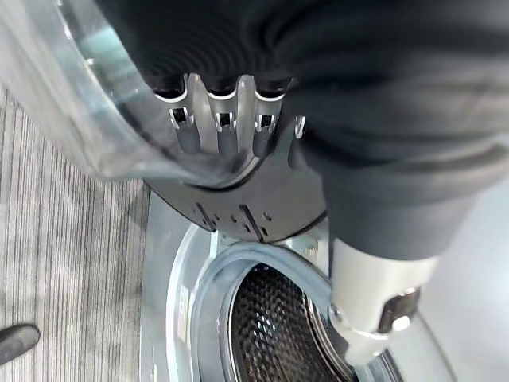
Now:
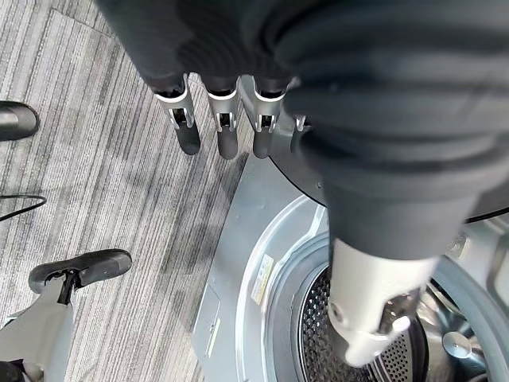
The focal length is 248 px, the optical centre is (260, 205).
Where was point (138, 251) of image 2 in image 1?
[45, 318]
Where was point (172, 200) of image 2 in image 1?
[71, 251]
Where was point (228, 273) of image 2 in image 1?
[156, 312]
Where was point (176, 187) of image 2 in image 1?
[73, 235]
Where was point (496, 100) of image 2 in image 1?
on the gripper
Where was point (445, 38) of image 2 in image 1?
on the gripper
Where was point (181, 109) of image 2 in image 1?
on the gripper
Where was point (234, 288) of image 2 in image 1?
[162, 328]
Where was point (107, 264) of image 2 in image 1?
[10, 343]
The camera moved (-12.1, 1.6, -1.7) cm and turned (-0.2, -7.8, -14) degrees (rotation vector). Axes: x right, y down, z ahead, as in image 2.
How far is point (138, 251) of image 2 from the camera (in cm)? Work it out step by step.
Match in image 1: (45, 318)
Lens distortion: small
Corrected for the turn = (45, 318) rotated by (0.2, 7.8, 14) degrees = (80, 260)
Disparity in x = 80 - 138 = -58 px
Pixels from centre = 80 - 260 = -180 px
Depth = (focal length × move right - pixels from centre × move ahead) / disparity = (248 × (-12.1) - (-180) × (-1.7)) / (-58) = (-3000.8 - 306) / (-58) = -3306.8 / (-58) = 57.0 cm
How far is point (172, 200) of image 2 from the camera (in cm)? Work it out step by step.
Match in image 1: (71, 251)
Lens distortion: small
Corrected for the turn = (71, 251) rotated by (0.2, 7.8, 14) degrees = (115, 207)
Disparity in x = 115 - 172 = -57 px
Pixels from centre = 115 - 260 = -145 px
Depth = (focal length × move right - pixels from centre × move ahead) / disparity = (248 × (-12.1) - (-145) × (-1.7)) / (-57) = (-3000.8 - 246.5) / (-57) = -3247.3 / (-57) = 57.0 cm
